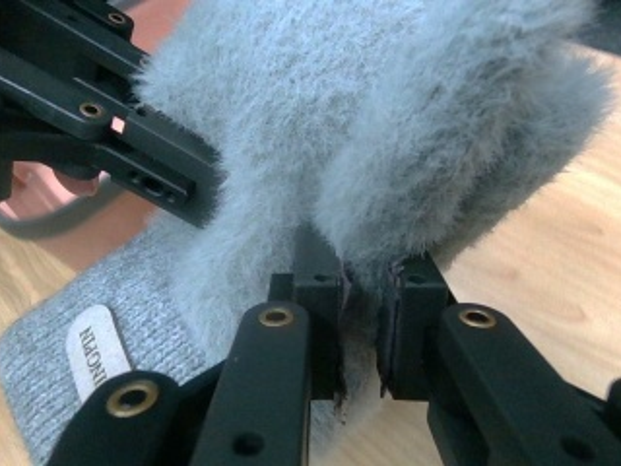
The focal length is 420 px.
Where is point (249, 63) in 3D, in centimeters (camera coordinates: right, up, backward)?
(-1.6, 4.5, -11.1)

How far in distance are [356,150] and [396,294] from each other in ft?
0.098

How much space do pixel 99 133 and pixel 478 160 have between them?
8.7 centimetres

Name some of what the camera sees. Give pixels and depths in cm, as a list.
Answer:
- ribbed knit cuff [94,340]: 15.9 cm

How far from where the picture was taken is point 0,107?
0.089m

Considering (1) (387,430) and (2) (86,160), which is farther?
(1) (387,430)

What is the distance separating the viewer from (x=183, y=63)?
117 mm

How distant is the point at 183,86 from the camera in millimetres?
117

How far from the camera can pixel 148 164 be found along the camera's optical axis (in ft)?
0.353

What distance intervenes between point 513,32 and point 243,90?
0.223ft

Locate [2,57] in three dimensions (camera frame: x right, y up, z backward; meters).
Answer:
(-0.073, 0.042, -0.099)

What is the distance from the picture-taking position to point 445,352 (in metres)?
0.067

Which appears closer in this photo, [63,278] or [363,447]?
[363,447]

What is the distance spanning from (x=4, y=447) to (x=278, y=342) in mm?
272

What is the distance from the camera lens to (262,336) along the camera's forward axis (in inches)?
2.48

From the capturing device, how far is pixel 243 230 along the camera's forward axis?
0.123m

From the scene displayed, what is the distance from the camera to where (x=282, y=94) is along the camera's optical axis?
109 millimetres

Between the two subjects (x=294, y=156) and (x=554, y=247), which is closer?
(x=294, y=156)
